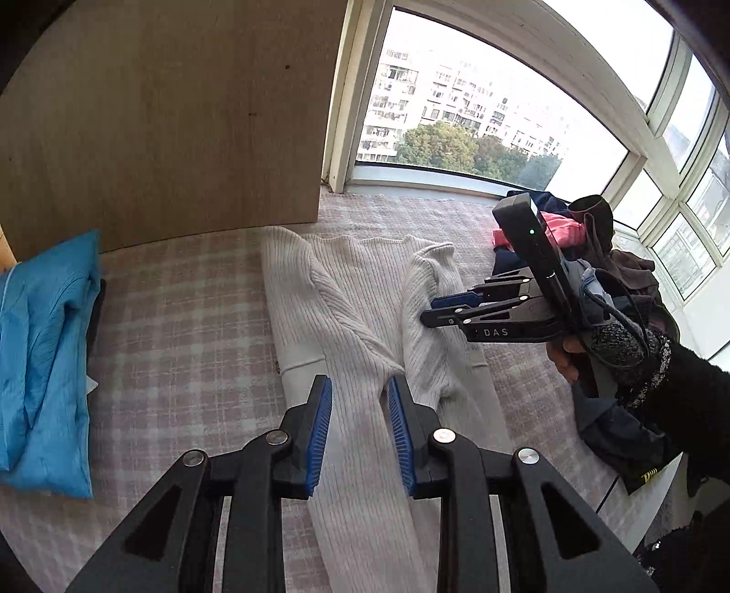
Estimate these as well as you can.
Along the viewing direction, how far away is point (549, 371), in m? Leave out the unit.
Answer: 0.291
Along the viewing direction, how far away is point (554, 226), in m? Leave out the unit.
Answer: 0.393
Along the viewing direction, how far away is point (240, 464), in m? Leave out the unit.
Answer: 0.065
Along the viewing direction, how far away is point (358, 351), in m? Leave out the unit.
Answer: 0.228
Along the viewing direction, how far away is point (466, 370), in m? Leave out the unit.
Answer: 0.252
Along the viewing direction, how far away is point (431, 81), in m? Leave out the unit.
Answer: 0.314
